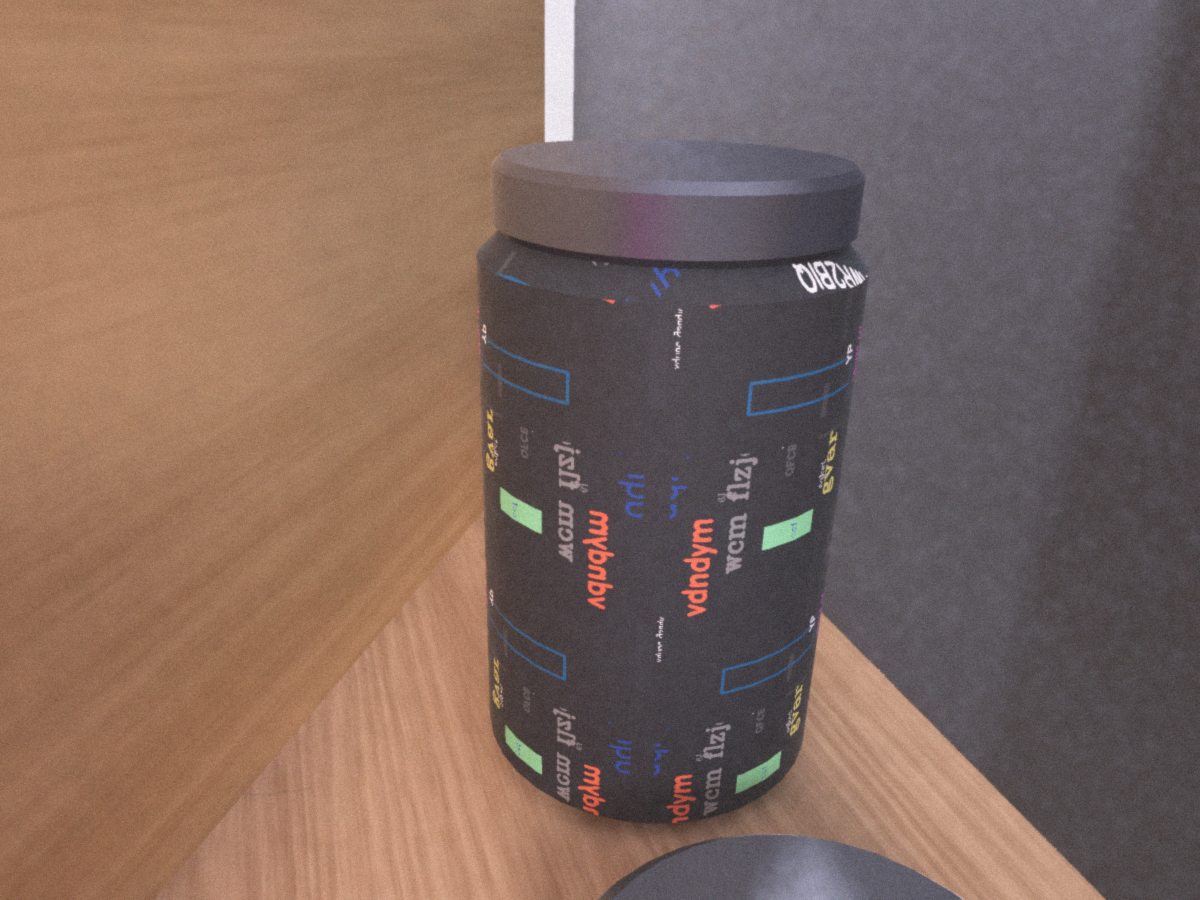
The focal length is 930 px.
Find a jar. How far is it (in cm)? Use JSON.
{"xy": [662, 460], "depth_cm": 17.2}
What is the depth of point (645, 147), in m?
0.205
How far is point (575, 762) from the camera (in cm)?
20.7
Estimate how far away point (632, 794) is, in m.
0.206
